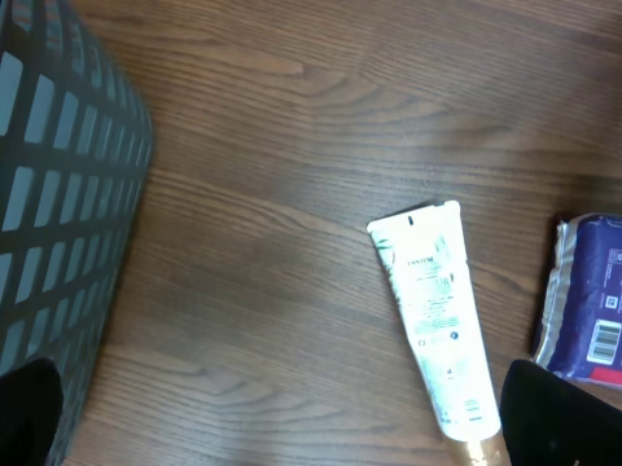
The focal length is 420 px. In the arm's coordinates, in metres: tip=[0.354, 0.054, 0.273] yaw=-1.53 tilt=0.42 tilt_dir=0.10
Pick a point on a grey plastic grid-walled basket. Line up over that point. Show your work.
Grey plastic grid-walled basket: pixel (29, 233)
Where the gripper would land: (282, 259)
Gap right in the image ≈ -0.108 m
Gap up in the image ≈ 0.029 m
Image right, in the arm's axes = (cos(yaw), sin(yaw)) = (cos(-1.53), sin(-1.53)) = (0.041, -0.999)
Image up, in the arm's axes = (-sin(yaw), cos(yaw)) = (0.999, 0.041)
Move = gap right × image right + gap up × image up = -0.108 × (0.041, -0.999) + 0.029 × (0.999, 0.041) = (0.025, 0.109) m
Target = tip + move = (0.354, 0.054) + (0.025, 0.109) = (0.379, 0.163) m
Length of the move = √(0.025² + 0.109²) = 0.112 m
Lined up before moving (within 0.02 m)? 0.112 ≥ 0.02, so no
